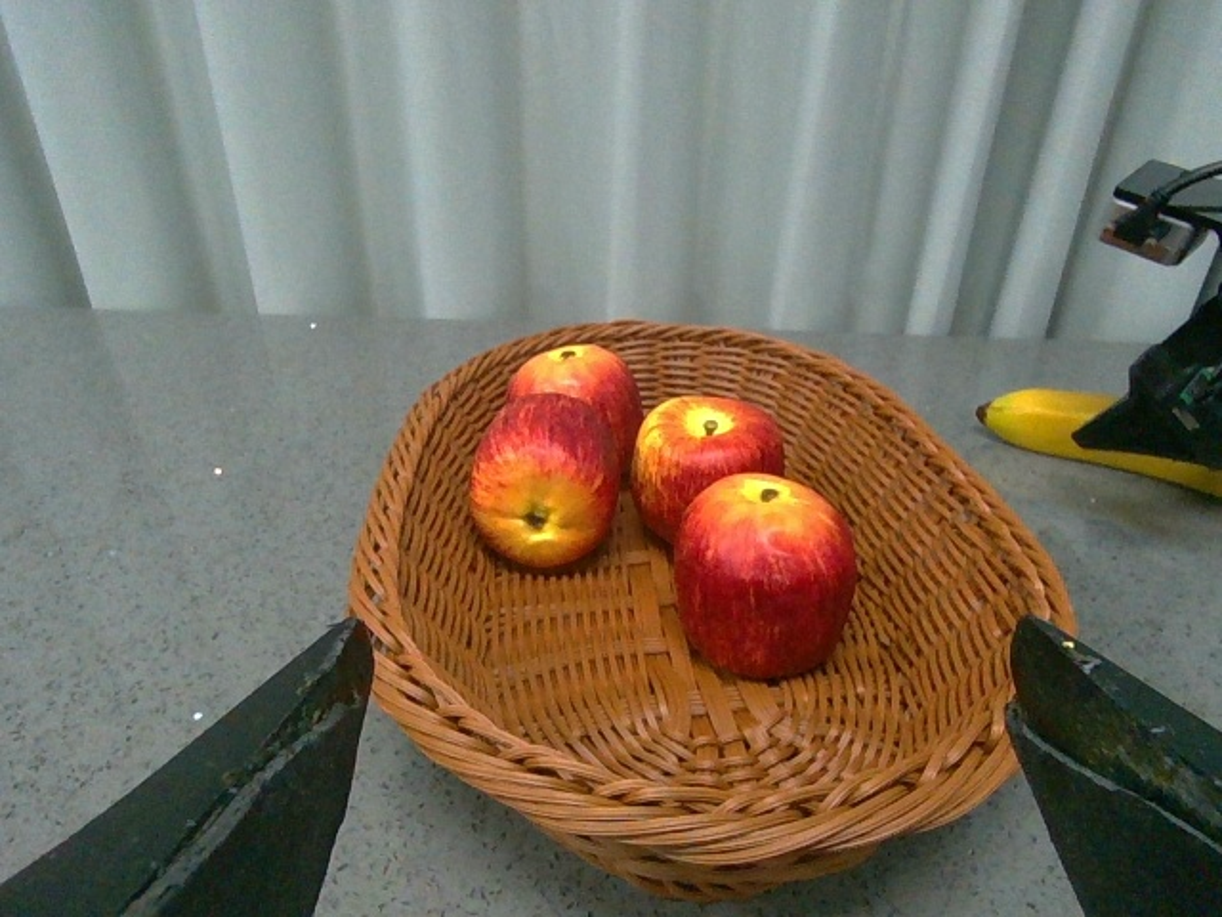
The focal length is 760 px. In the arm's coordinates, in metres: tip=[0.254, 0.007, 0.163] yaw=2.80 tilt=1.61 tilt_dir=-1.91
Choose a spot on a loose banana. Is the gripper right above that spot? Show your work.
Loose banana: at (1068, 419)
Spot straight below the gripper: below the image
Gap right in the image ≈ 0.271 m
Gap up in the image ≈ 0.336 m
Image right, in the arm's axes = (cos(yaw), sin(yaw)) = (cos(2.80), sin(2.80)) = (-0.942, 0.335)
Image up, in the arm's axes = (-sin(yaw), cos(yaw)) = (-0.335, -0.942)
Move = gap right × image right + gap up × image up = 0.271 × (-0.942, 0.335) + 0.336 × (-0.335, -0.942) = (-0.368, -0.226) m
Goal = tip + move = (0.254, 0.007) + (-0.368, -0.226) = (-0.114, -0.219) m
Distance to move = √((-0.368)² + (-0.226)²) = 0.432 m
Lined up (within 0.02 m)? 0.432 ≥ 0.02, so no
